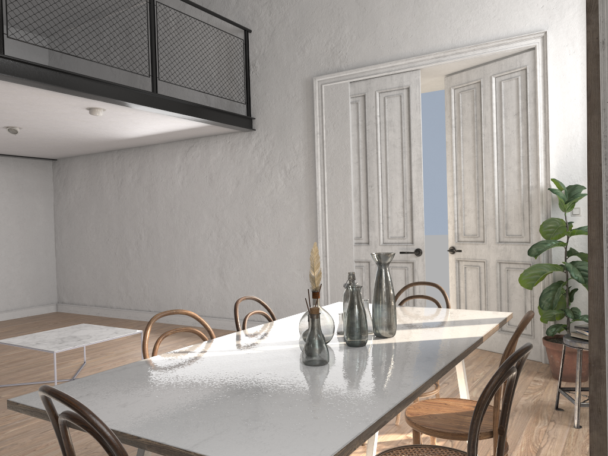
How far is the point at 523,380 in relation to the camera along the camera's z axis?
4229 millimetres

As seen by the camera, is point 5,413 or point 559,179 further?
point 559,179

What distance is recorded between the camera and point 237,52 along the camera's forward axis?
6.10 metres

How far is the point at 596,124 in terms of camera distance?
1491 millimetres

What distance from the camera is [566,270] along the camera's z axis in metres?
4.03

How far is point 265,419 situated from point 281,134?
5002 mm

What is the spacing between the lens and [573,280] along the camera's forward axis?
4560 mm

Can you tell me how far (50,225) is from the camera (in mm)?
8507

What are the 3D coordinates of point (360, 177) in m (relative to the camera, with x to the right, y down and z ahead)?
(0.61, -0.59, 5.65)

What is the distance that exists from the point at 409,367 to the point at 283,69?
16.0 feet

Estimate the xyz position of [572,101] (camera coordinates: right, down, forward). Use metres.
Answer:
(2.31, -1.12, 4.53)

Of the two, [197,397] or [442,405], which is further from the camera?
[442,405]

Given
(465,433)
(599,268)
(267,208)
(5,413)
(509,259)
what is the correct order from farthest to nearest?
(267,208)
(509,259)
(5,413)
(465,433)
(599,268)

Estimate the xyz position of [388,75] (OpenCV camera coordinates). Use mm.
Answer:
(871, -1632, 5457)

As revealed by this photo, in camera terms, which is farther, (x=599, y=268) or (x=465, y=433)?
(x=465, y=433)

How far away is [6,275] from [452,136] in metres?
6.69

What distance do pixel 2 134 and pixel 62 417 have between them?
5.85 meters

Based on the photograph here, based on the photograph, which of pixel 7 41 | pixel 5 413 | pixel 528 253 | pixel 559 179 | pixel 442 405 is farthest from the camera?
pixel 7 41

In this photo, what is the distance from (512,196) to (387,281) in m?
3.06

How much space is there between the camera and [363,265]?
568cm

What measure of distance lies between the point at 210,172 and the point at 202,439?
567cm

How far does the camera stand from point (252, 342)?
2365 mm

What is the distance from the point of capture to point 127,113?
524 cm
